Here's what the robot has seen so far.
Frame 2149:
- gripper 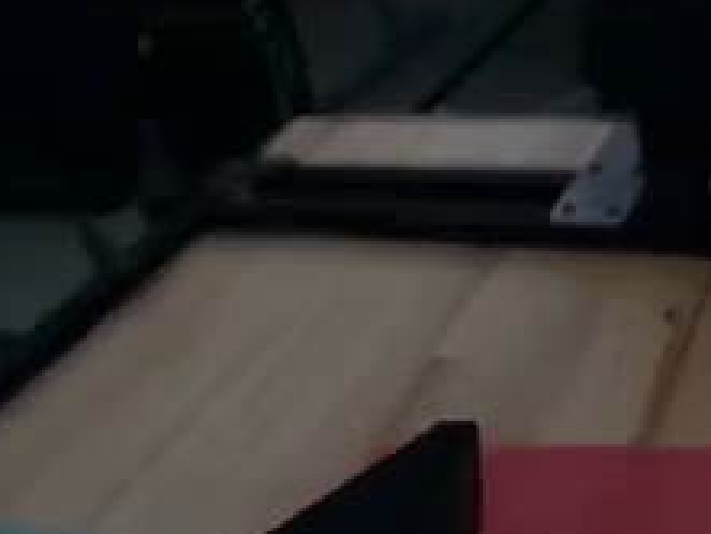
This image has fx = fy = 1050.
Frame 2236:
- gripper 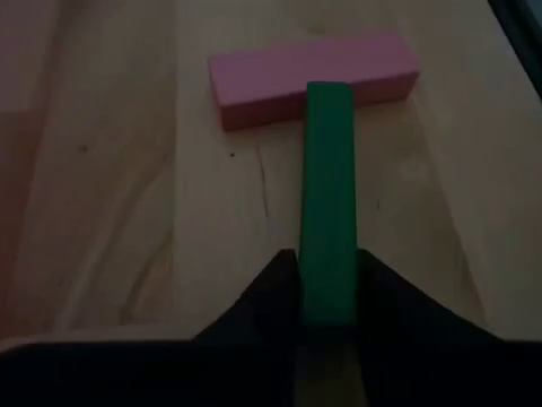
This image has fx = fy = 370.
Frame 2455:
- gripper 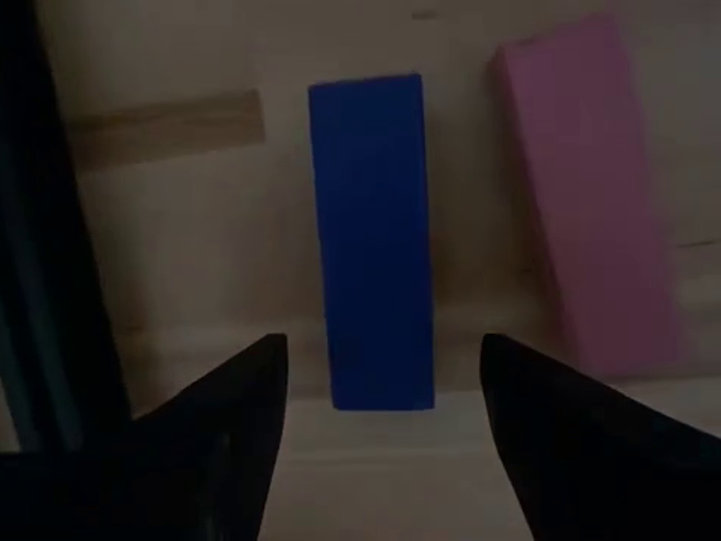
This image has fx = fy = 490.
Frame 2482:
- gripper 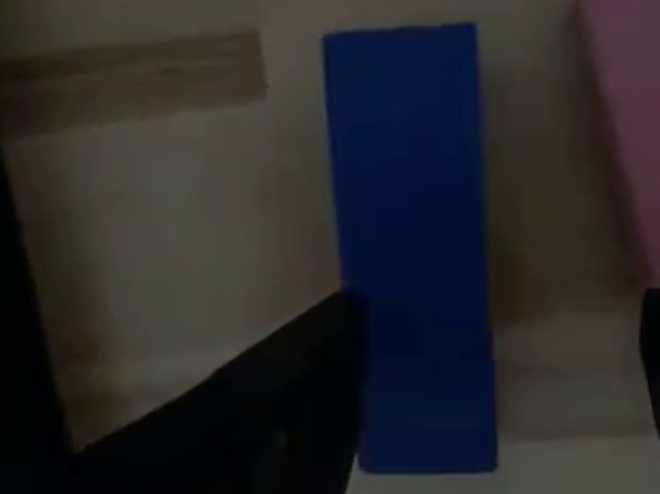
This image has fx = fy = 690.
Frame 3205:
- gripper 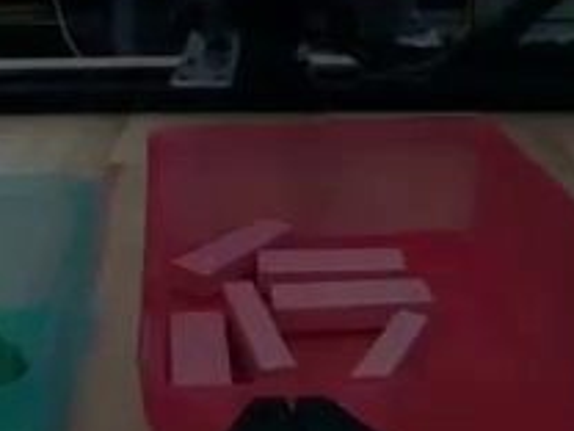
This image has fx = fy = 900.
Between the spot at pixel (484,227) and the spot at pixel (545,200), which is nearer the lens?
the spot at pixel (545,200)

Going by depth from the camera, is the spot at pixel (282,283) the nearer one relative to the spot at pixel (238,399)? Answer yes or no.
no

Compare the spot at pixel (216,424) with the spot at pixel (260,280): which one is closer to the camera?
the spot at pixel (216,424)

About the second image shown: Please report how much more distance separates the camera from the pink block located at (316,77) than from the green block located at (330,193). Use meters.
about 0.025 m

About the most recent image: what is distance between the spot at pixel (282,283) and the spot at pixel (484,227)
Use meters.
about 0.127 m

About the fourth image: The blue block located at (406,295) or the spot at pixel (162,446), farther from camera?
the blue block located at (406,295)

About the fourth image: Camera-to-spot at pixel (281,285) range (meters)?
about 0.141 m

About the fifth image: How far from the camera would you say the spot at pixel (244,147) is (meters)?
about 0.500 m

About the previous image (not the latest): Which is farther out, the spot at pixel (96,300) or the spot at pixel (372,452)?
the spot at pixel (96,300)

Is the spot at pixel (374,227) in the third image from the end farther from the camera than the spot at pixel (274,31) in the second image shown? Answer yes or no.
no

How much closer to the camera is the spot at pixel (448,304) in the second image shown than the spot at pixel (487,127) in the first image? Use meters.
0.756 m

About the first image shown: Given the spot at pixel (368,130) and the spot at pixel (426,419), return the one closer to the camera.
the spot at pixel (426,419)

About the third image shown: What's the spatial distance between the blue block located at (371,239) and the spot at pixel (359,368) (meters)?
about 0.032 m

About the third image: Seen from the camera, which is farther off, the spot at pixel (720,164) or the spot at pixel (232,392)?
the spot at pixel (720,164)

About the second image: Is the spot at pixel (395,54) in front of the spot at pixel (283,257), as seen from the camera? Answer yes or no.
no

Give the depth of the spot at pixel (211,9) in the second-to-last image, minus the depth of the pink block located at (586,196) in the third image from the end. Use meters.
0.023 m

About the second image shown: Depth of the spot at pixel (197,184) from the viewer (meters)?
about 0.117 m

